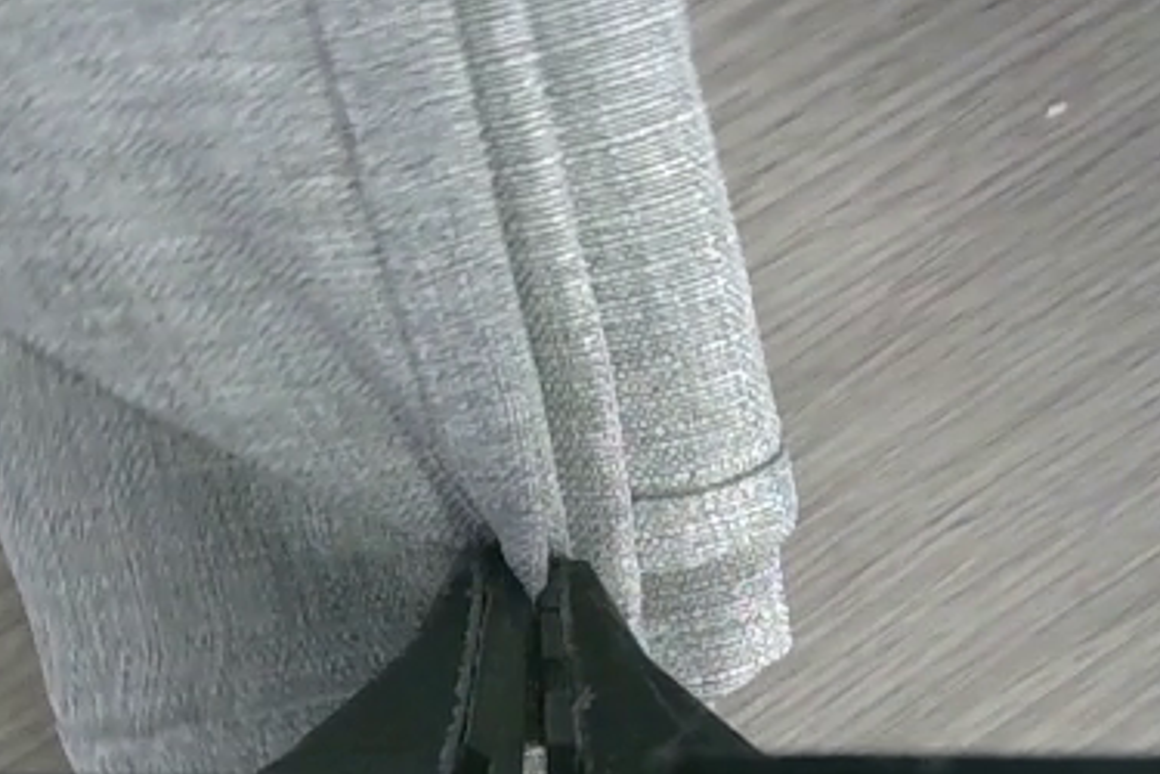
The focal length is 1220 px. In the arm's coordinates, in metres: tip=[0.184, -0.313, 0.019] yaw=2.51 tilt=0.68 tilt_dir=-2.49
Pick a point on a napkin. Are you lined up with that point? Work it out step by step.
Napkin: at (249, 156)
Where the gripper would land if it went straight down: (529, 589)
Gap right in the image: about -0.031 m
Gap up in the image: about 0.052 m
Image right, in the arm's axes = (cos(yaw), sin(yaw)) = (cos(2.51), sin(2.51)) = (-0.807, 0.590)
Image up, in the arm's axes = (-sin(yaw), cos(yaw)) = (-0.590, -0.807)
Move = gap right * image right + gap up * image up = -0.031 * (-0.807, 0.590) + 0.052 * (-0.590, -0.807) = (-0.006, -0.060) m
Goal = tip + move = (0.184, -0.313) + (-0.006, -0.060) = (0.178, -0.373) m
Distance to move = sqrt((-0.006)^2 + (-0.060)^2) = 0.060 m
Lined up (within 0.02 m)? 0.060 >= 0.02, so no
